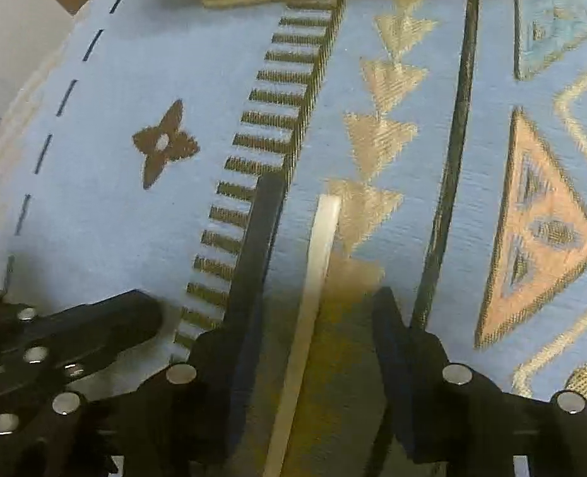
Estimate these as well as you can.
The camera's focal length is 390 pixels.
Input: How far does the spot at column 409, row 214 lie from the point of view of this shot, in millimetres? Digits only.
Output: 131
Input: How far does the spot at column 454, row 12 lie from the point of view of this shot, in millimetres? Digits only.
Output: 138
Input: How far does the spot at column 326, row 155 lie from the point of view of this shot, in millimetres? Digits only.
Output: 145
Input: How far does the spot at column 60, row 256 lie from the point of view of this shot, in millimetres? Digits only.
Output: 184
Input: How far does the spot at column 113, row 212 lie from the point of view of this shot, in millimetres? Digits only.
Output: 175
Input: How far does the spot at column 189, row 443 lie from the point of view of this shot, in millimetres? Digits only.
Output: 68
